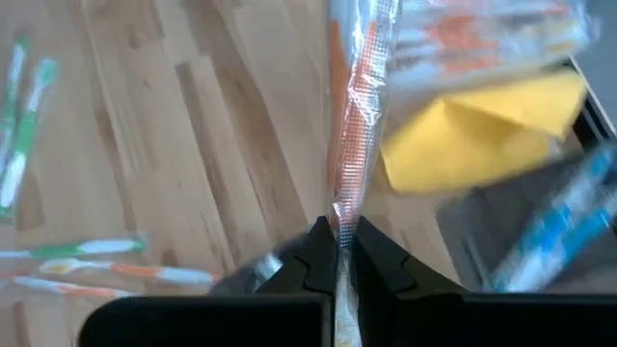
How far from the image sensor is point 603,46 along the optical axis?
14.03 inches

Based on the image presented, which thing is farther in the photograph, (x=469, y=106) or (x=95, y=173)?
(x=95, y=173)

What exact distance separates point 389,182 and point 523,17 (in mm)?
202

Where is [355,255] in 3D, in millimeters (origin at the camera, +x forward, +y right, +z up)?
(83, 11, -22)

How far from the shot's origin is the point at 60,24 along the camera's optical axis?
38.0cm

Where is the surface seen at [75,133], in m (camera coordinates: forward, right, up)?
(0.354, -0.275, 0.046)

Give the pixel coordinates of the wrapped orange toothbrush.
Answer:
(343, 208)

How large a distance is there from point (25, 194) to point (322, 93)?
0.350m

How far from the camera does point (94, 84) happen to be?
0.365 metres

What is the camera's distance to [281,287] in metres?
0.059

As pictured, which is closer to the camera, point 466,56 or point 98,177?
point 466,56

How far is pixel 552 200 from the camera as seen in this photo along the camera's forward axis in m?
0.307

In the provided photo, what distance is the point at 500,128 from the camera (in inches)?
13.30

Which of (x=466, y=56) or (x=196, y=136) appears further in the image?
(x=196, y=136)

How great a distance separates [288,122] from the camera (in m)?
0.355

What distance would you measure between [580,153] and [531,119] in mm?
81

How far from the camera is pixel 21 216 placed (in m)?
0.337

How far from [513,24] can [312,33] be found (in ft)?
0.691
